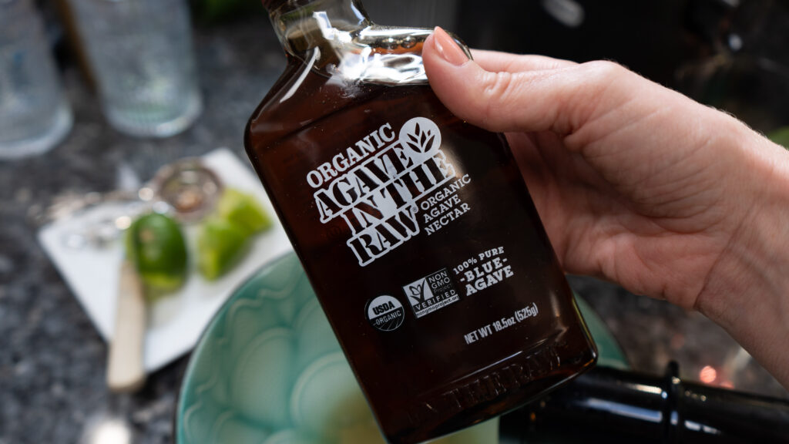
Q1. how far apart the lime at (158,252) and the white knife handle at (127,335)
In mm, please. A rough figure will do.
A1. I get 56 mm.

Q2. What is the longest dimension of the white knife handle at (127,335)? In mm, please. A rough figure will do.
A2. 80 mm.

Q3. width of the white knife handle at (127,335)? In mm, please. A rough figure will do.
A3. I'd put it at 20 mm.

Q4. Range to the lime at (158,252)? In mm, please. A rough figure will do.
A4. Maybe 590 mm.

Q5. what is distance of the white cutting board at (173,307) to the camera
In mm, please. A rough figure will do.
A5. I'd say 609 mm.

